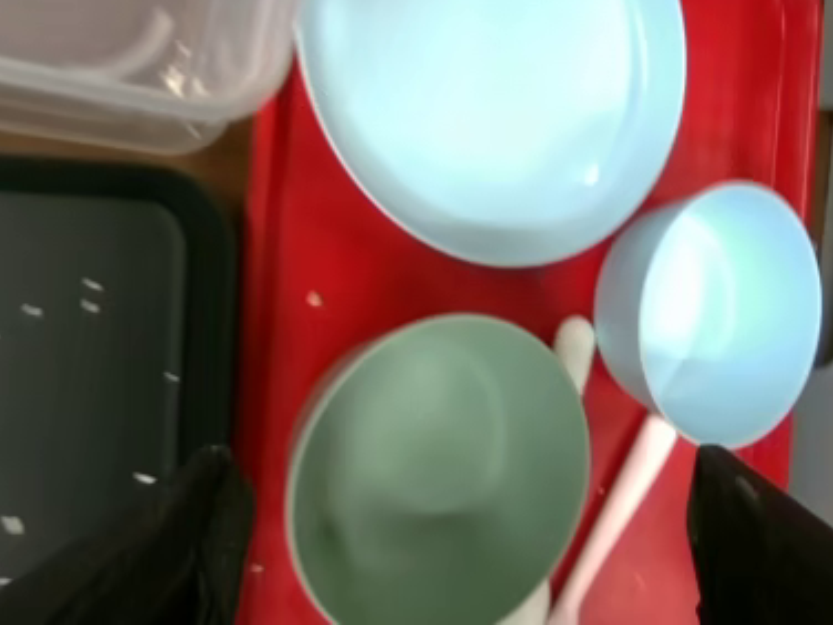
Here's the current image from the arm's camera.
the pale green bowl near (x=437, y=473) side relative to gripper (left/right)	Left.
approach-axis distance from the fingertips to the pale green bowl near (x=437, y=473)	15 centimeters.
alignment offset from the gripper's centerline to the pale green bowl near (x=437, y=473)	Left by 1 centimeter and down by 15 centimeters.
